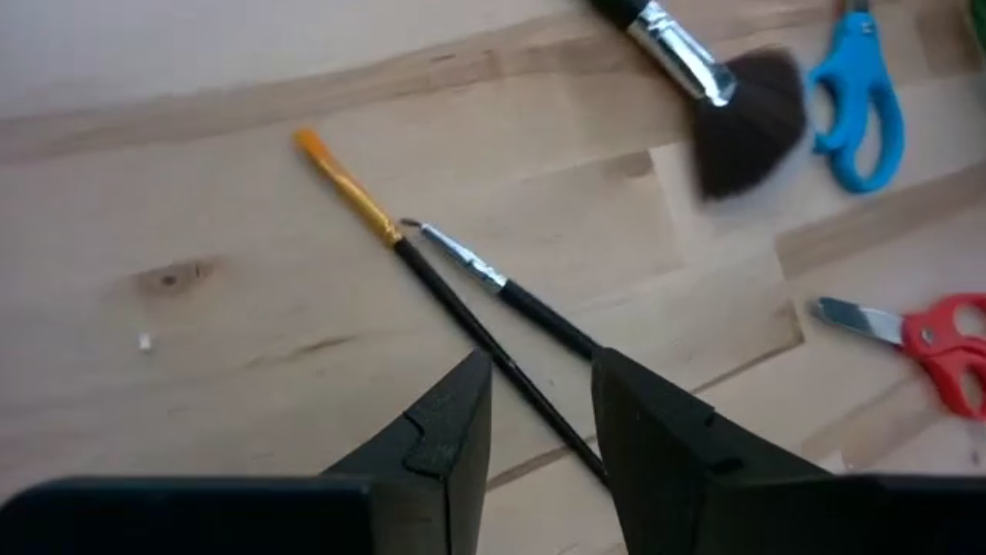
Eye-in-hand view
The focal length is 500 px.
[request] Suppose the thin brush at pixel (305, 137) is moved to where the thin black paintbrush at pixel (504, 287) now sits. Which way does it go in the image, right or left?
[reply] right
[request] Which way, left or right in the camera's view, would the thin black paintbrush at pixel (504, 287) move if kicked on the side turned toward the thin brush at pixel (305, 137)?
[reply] right
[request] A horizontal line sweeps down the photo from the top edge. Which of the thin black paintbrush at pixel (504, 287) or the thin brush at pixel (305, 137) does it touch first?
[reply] the thin brush
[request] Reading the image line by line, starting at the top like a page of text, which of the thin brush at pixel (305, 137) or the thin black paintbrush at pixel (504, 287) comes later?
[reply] the thin black paintbrush
